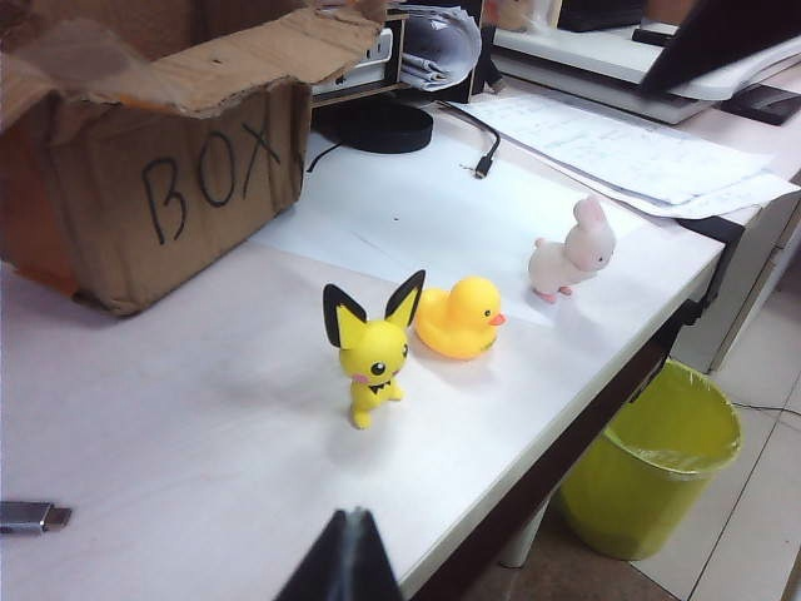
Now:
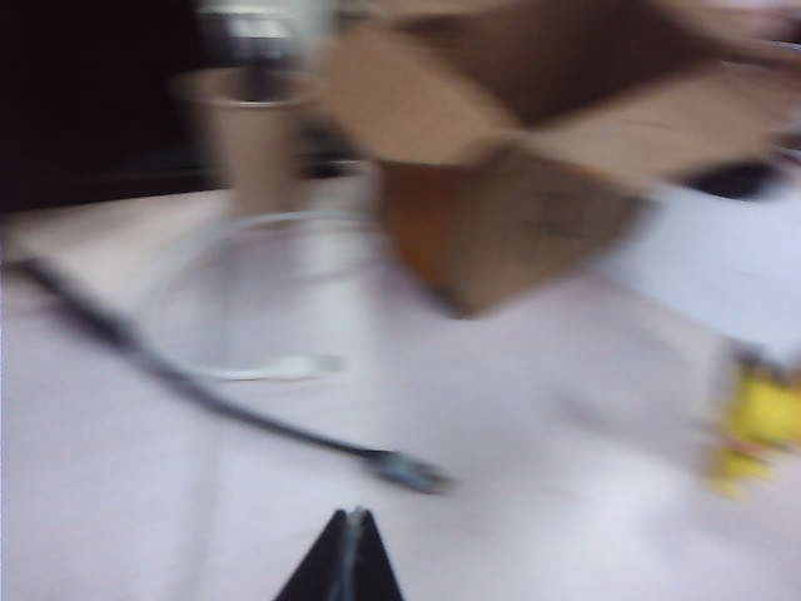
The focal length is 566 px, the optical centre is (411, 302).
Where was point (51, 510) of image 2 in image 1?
out of view
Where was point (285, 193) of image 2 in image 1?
out of view
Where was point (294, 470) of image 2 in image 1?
out of view
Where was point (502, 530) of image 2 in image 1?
[143, 529]
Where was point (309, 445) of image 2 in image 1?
out of view
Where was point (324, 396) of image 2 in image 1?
out of view
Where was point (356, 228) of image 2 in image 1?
out of view
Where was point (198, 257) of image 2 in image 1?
out of view
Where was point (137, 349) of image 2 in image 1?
out of view
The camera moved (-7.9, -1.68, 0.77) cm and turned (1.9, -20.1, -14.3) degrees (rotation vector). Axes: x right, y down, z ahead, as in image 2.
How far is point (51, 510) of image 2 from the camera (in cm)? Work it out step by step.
In image 1: out of view, so can't triangulate
Depth ≈ 22.4 cm
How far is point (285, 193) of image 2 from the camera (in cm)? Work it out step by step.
In image 1: out of view, so can't triangulate
Depth ≈ 38.8 cm
